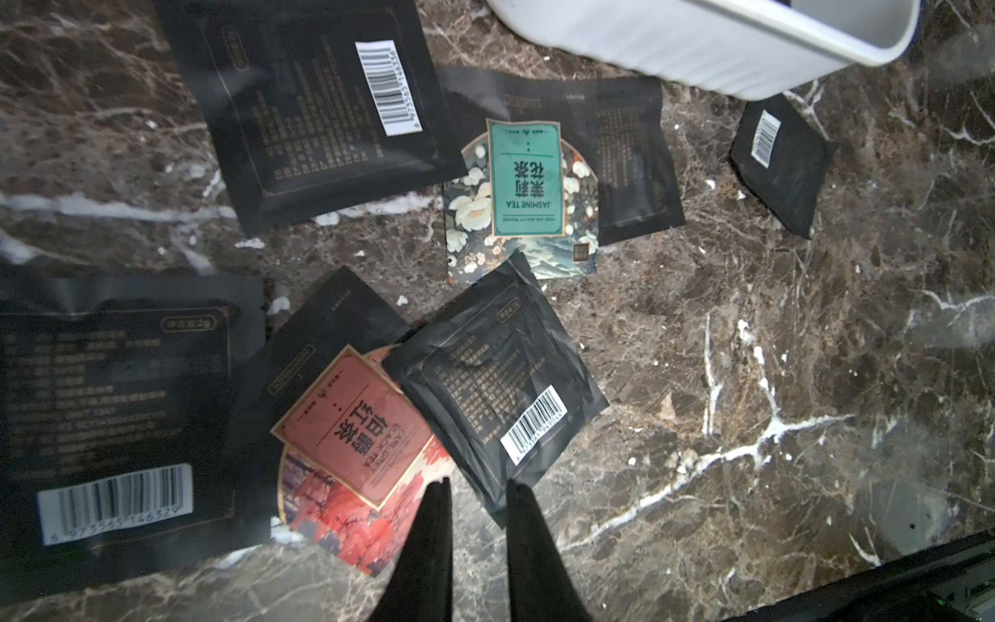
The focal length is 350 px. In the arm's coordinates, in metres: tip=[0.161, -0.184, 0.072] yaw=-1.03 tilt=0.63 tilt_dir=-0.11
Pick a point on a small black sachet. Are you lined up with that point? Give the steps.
Small black sachet: pixel (122, 355)
Going straight down, the gripper lands at: (437, 435)
Error right in the picture ~ -0.100 m
Error up in the picture ~ 0.036 m
Picture right, in the arm's axes = (cos(yaw), sin(yaw)) = (cos(-1.03), sin(-1.03)) = (0.515, -0.857)
Picture up, in the arm's axes = (-sin(yaw), cos(yaw)) = (0.857, 0.515)
Move = error right * picture right + error up * picture up = -0.100 * (0.515, -0.857) + 0.036 * (0.857, 0.515) = (-0.021, 0.104) m
New position = tip + move = (0.161, -0.184) + (-0.021, 0.104) = (0.140, -0.080) m
Distance to move = sqrt((-0.021)**2 + 0.104**2) = 0.106 m
Lined up (within 0.02 m)? 0.106 >= 0.02, so no
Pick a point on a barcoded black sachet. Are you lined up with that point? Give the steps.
Barcoded black sachet: pixel (495, 379)
Going straight down, the gripper lands at: (437, 435)
Error right in the picture ~ 0.027 m
Error up in the picture ~ 0.019 m
Picture right, in the arm's axes = (cos(yaw), sin(yaw)) = (cos(-1.03), sin(-1.03)) = (0.515, -0.857)
Picture up, in the arm's axes = (-sin(yaw), cos(yaw)) = (0.857, 0.515)
Move = error right * picture right + error up * picture up = 0.027 * (0.515, -0.857) + 0.019 * (0.857, 0.515) = (0.030, -0.013) m
New position = tip + move = (0.161, -0.184) + (0.030, -0.013) = (0.191, -0.197) m
Distance to move = sqrt(0.030**2 + (-0.013)**2) = 0.033 m
Lined up (within 0.02 m)? 0.033 >= 0.02, so no
